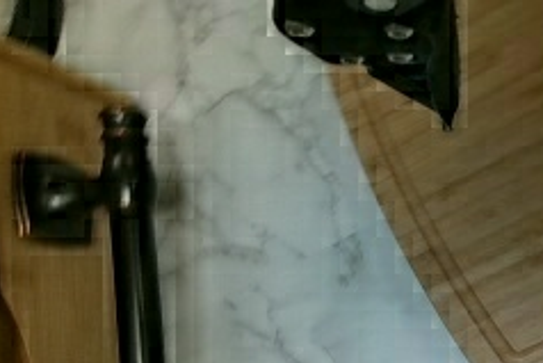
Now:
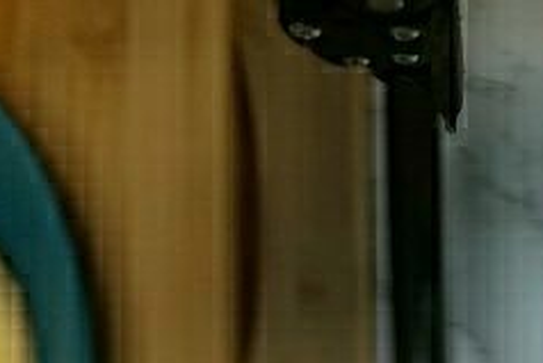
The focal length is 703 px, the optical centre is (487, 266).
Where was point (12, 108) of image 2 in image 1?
out of view
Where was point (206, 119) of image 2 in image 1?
out of view
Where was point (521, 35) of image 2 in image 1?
[265, 210]
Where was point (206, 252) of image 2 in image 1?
out of view
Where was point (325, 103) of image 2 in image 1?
[101, 289]
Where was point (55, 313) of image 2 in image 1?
out of view
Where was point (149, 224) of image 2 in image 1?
out of view
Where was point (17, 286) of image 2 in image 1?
out of view
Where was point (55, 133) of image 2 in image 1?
out of view
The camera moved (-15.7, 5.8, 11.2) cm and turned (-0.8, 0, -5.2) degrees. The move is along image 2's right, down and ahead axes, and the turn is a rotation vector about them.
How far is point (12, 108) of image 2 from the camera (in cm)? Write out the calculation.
In image 1: out of view, so can't triangulate
Depth by eye: about 23.7 cm
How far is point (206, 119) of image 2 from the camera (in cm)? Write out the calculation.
In image 1: out of view, so can't triangulate
Depth by eye: about 22.4 cm
